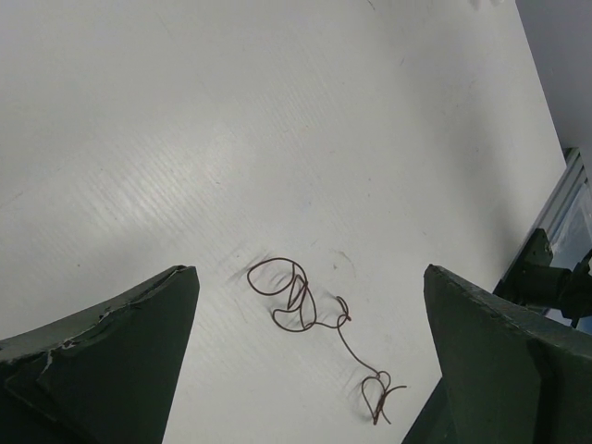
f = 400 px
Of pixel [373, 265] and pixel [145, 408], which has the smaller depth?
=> The closer one is pixel [145, 408].
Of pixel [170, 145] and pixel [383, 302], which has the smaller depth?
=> The closer one is pixel [170, 145].
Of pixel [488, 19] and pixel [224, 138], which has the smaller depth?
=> The closer one is pixel [224, 138].
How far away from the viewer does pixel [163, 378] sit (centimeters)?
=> I'd say 11.8 centimeters.
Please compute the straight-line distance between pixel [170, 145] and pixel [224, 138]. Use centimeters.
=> Somewhere around 4.4 centimeters.
